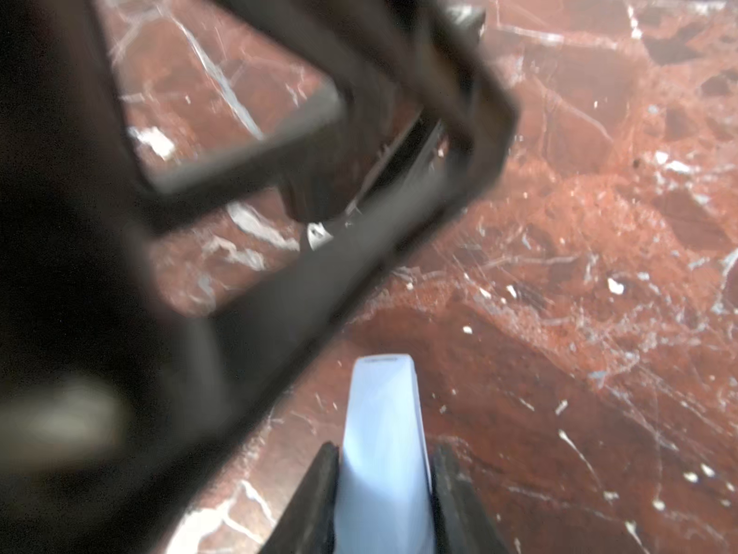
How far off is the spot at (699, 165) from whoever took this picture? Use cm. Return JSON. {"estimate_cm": 14.3}
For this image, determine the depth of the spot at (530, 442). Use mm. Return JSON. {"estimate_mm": 112}
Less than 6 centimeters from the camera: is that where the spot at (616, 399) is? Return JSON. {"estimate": false}
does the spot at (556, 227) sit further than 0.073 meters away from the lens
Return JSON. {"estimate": true}
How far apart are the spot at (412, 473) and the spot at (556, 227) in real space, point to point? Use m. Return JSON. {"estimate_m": 0.119}
